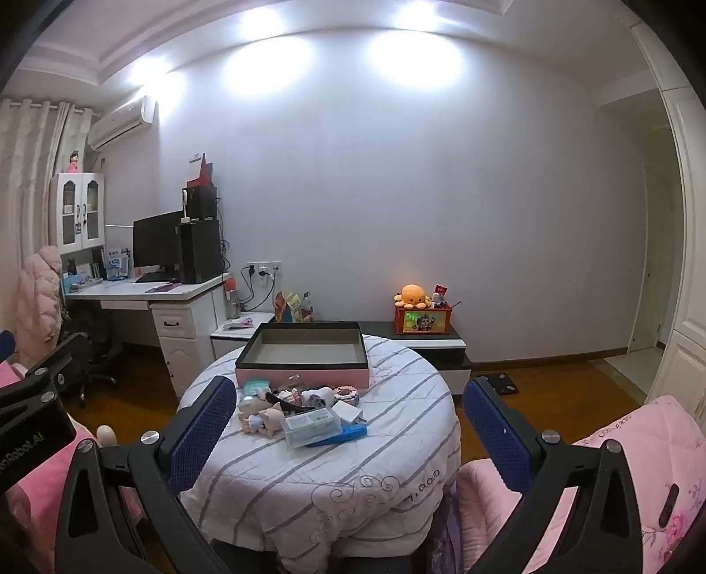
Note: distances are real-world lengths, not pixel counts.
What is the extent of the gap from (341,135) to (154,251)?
4.959 ft

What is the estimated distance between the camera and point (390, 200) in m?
1.587

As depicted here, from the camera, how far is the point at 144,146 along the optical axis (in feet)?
4.943

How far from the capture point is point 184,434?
6.7 centimetres

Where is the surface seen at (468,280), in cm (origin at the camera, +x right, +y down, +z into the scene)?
(81.0, -15.2, 169.5)

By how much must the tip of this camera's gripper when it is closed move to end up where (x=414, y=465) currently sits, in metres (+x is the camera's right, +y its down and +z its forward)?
(0.099, 0.207, 0.218)

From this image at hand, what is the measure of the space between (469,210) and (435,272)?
1.550ft

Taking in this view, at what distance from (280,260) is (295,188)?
0.480 meters

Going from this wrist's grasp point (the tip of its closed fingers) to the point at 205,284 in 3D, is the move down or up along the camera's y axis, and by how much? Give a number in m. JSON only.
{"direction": "up", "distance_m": 0.145}

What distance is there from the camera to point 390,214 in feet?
5.287

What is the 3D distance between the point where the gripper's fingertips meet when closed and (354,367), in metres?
0.422

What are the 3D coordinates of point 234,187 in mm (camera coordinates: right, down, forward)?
(-757, -773, 1598)

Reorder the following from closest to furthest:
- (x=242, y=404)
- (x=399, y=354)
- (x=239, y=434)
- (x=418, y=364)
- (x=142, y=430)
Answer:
(x=239, y=434), (x=242, y=404), (x=418, y=364), (x=399, y=354), (x=142, y=430)

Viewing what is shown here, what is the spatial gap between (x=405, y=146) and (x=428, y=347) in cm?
122.5

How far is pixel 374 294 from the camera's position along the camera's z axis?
69.17 inches

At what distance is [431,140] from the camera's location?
1458mm

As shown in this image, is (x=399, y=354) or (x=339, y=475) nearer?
(x=339, y=475)

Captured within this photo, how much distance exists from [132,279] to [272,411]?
2.110m

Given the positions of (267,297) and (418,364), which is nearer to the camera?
(418,364)

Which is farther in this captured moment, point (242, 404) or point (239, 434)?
point (242, 404)

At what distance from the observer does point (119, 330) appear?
2004 millimetres

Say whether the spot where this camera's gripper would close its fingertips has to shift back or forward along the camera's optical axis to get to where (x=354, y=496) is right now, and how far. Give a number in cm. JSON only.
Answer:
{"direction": "forward", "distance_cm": 17.8}

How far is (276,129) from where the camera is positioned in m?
1.478

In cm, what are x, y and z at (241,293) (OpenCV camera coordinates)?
(-73.7, -6.2, 179.1)

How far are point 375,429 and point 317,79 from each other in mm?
1971

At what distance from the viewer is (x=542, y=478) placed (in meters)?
0.046

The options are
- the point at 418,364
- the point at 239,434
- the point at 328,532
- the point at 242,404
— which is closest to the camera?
the point at 328,532
